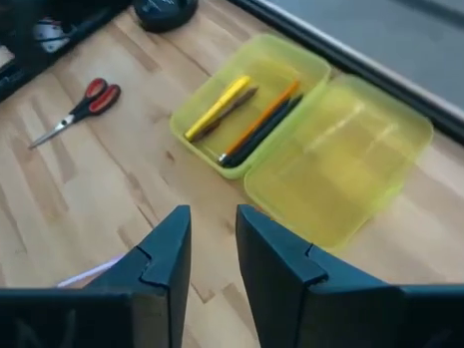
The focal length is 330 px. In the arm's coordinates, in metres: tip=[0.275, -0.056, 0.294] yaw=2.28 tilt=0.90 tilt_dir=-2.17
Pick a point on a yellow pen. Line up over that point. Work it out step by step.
Yellow pen: pixel (237, 85)
Where the gripper would land: (283, 306)
Gap right in the image ≈ -0.025 m
Gap up in the image ≈ 0.315 m
Image right, in the arm's axes = (cos(yaw), sin(yaw)) = (cos(2.28), sin(2.28)) = (-0.651, 0.759)
Image up, in the arm's axes = (-sin(yaw), cos(yaw)) = (-0.759, -0.651)
Move = gap right * image right + gap up * image up = -0.025 * (-0.651, 0.759) + 0.315 * (-0.759, -0.651) = (-0.223, -0.224) m
Target = tip + move = (0.275, -0.056) + (-0.223, -0.224) = (0.052, -0.280) m
Length of the move = sqrt((-0.223)^2 + (-0.224)^2) = 0.316 m
Lined up before moving (within 0.02 m)? 0.316 >= 0.02, so no
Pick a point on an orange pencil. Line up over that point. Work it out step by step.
Orange pencil: pixel (291, 89)
Where the gripper would land: (283, 306)
Gap right in the image ≈ 0.052 m
Gap up in the image ≈ 0.290 m
Image right, in the arm's axes = (cos(yaw), sin(yaw)) = (cos(2.28), sin(2.28)) = (-0.651, 0.759)
Image up, in the arm's axes = (-sin(yaw), cos(yaw)) = (-0.759, -0.651)
Move = gap right * image right + gap up * image up = 0.052 * (-0.651, 0.759) + 0.290 * (-0.759, -0.651) = (-0.254, -0.149) m
Target = tip + move = (0.275, -0.056) + (-0.254, -0.149) = (0.021, -0.205) m
Length of the move = sqrt((-0.254)^2 + (-0.149)^2) = 0.294 m
Lined up before moving (within 0.02 m)? 0.294 >= 0.02, so no
